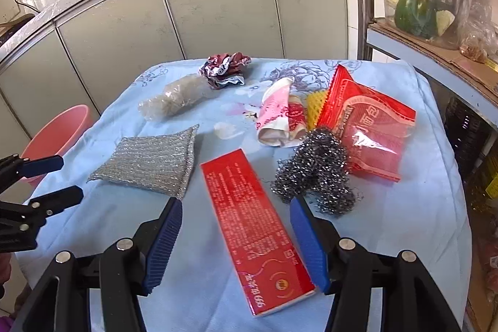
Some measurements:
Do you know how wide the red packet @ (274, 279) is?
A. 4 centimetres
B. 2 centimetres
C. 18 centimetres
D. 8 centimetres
A.
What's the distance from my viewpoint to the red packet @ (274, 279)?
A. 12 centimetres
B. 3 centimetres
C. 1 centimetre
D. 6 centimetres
A.
